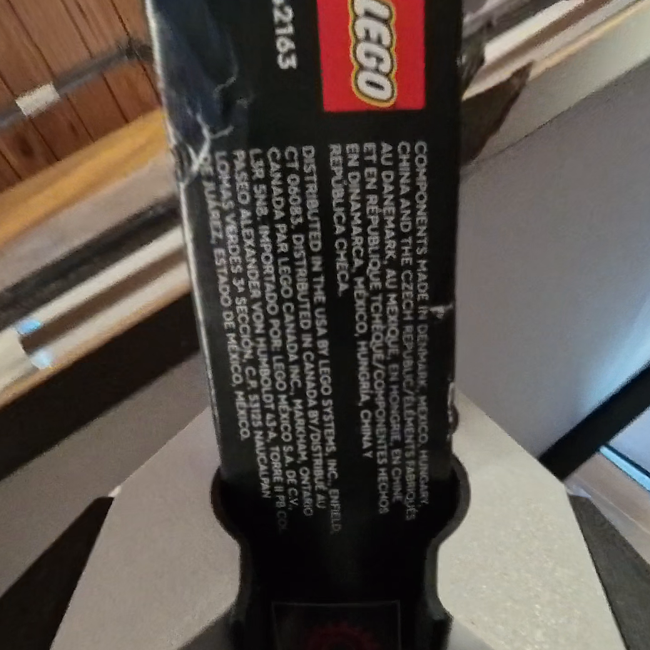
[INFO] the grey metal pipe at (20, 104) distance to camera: 131.8 centimeters
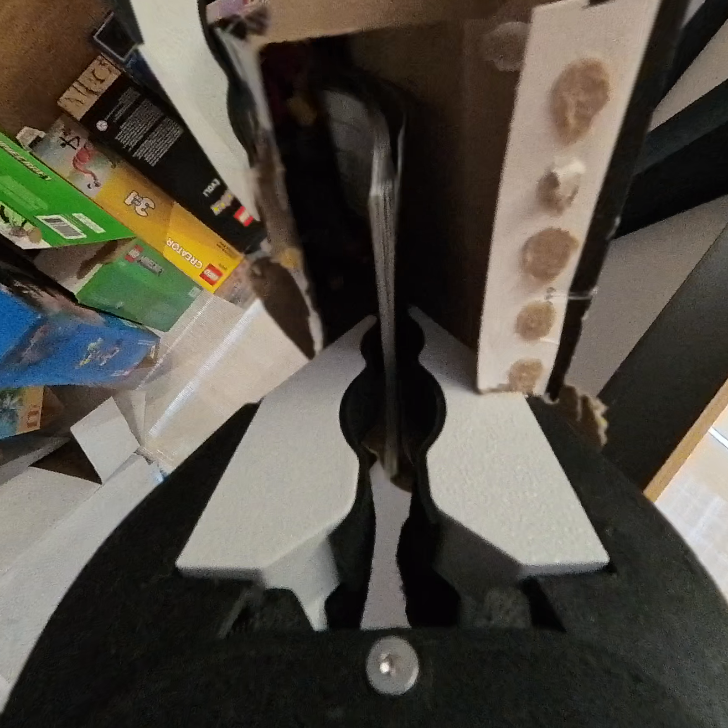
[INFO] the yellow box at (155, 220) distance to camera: 54.9 centimeters
